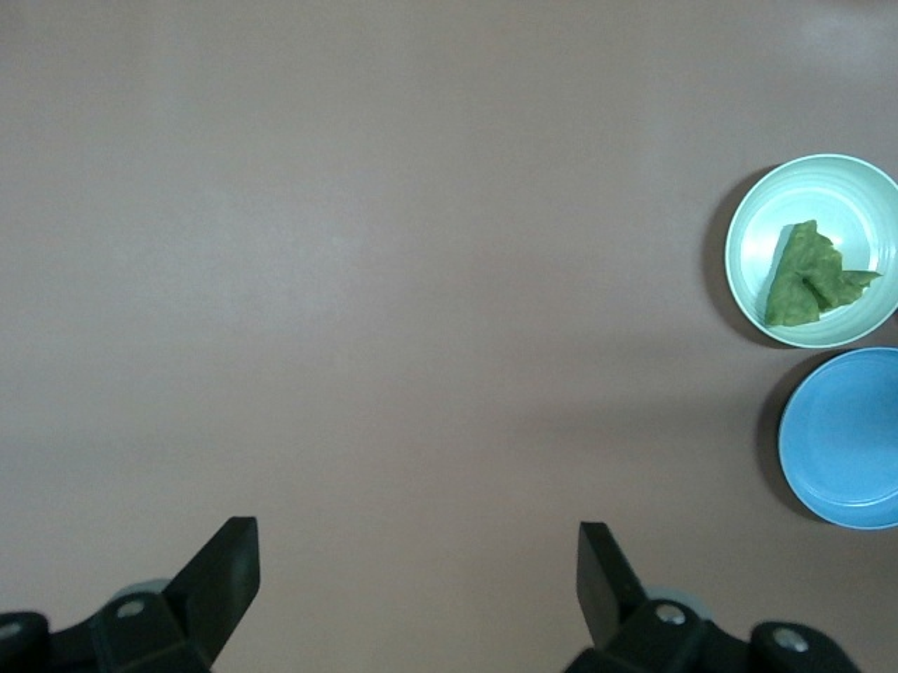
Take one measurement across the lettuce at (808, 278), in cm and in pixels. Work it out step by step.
True size ≈ 10.1 cm
Edges: (770, 326), (834, 248)
Apparent size = sqrt((834 - 770)^2 + (326 - 248)^2) = 101 px
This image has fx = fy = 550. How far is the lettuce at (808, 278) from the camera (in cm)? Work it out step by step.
Depth = focal length * true size / apparent size = 550 * 10.1 / 101 = 55.0 cm
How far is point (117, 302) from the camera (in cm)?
58.9
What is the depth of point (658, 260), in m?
0.582
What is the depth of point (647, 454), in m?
0.600
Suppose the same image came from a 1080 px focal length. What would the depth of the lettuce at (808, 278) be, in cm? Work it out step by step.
Depth = focal length * true size / apparent size = 1080 * 10.1 / 101 = 108.0 cm
